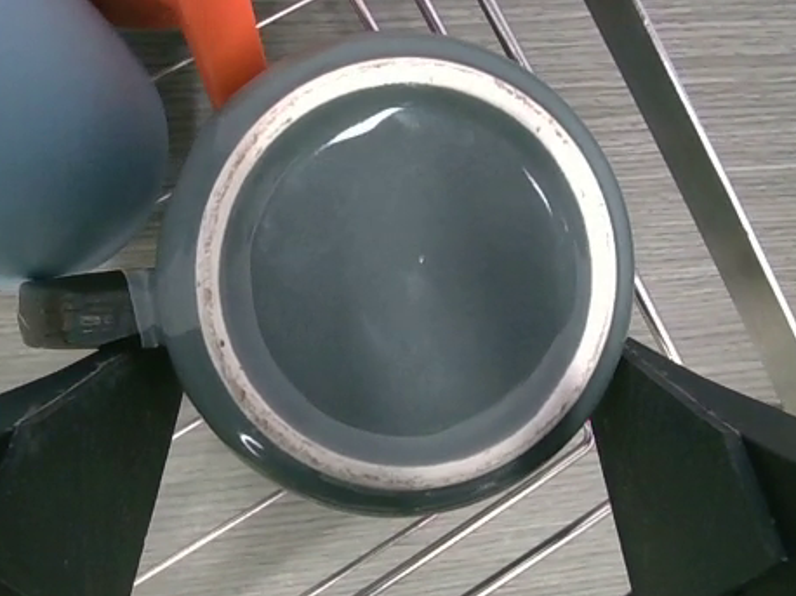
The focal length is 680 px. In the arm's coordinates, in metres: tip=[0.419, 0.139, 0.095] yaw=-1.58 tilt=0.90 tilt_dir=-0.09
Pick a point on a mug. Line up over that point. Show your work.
Mug: at (384, 296)
Where the gripper would land: (381, 342)
Gap right in the image ≈ -0.004 m
Gap up in the image ≈ 0.012 m
Image right, in the arm's axes = (cos(yaw), sin(yaw)) = (cos(-1.58), sin(-1.58)) = (-0.009, -1.000)
Image up, in the arm's axes = (-sin(yaw), cos(yaw)) = (1.000, -0.009)
Move = gap right × image right + gap up × image up = -0.004 × (-0.009, -1.000) + 0.012 × (1.000, -0.009) = (0.012, 0.004) m
Goal = tip + move = (0.419, 0.139) + (0.012, 0.004) = (0.431, 0.143) m
Length of the move = √(0.012² + 0.004²) = 0.013 m
Lined up to begin with (within 0.02 m)? 0.013 < 0.02, so yes
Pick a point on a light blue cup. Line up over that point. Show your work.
Light blue cup: at (2, 125)
Where the gripper would land: (381, 342)
Gap right in the image ≈ -0.057 m
Gap up in the image ≈ 0.034 m
Image right, in the arm's axes = (cos(yaw), sin(yaw)) = (cos(-1.58), sin(-1.58)) = (-0.009, -1.000)
Image up, in the arm's axes = (-sin(yaw), cos(yaw)) = (1.000, -0.009)
Move = gap right × image right + gap up × image up = -0.057 × (-0.009, -1.000) + 0.034 × (1.000, -0.009) = (0.035, 0.057) m
Goal = tip + move = (0.419, 0.139) + (0.035, 0.057) = (0.454, 0.196) m
Length of the move = √(0.035² + 0.057²) = 0.067 m
Lined up to begin with (within 0.02 m)? 0.067 ≥ 0.02, so no
